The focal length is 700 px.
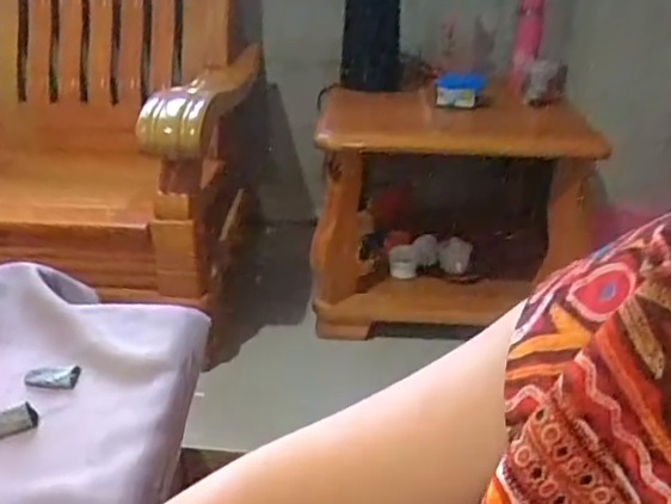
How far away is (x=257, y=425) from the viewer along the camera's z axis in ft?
5.125

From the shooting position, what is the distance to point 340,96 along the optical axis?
1600 millimetres

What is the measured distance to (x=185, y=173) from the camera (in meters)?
1.416

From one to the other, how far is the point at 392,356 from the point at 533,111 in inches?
25.69

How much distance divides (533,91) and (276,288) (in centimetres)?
80.9

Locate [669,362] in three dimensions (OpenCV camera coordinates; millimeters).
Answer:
(107, 35, 224)

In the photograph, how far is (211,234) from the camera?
1.609m

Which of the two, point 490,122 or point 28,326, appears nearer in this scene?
point 28,326

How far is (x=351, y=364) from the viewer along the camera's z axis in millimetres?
1675

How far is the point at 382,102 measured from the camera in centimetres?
163.1

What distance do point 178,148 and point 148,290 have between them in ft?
1.075

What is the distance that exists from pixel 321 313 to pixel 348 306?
0.213ft

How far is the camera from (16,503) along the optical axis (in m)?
0.500

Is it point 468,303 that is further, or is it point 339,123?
point 468,303

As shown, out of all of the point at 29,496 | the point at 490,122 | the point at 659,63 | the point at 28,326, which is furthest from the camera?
the point at 490,122

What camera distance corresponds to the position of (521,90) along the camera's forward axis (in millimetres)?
1730

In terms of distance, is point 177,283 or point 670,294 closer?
point 670,294

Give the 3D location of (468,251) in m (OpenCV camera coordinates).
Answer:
(0.345, -0.002, 1.816)

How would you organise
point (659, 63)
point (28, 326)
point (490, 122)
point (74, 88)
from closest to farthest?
point (28, 326), point (659, 63), point (490, 122), point (74, 88)

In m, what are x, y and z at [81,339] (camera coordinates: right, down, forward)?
(-0.241, 0.083, 0.666)

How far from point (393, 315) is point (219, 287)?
0.420 meters

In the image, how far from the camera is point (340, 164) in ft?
5.395

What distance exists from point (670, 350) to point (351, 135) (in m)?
1.283
